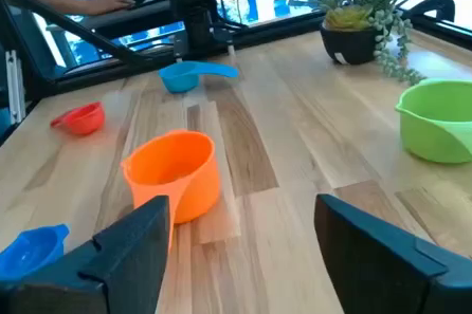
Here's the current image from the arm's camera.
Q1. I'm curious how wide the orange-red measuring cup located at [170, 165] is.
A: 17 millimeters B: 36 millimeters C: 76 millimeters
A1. C: 76 millimeters

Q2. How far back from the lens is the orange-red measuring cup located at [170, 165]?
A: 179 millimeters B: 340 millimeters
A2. B: 340 millimeters

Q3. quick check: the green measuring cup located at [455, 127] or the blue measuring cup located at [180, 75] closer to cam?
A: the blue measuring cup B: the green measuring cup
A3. B: the green measuring cup

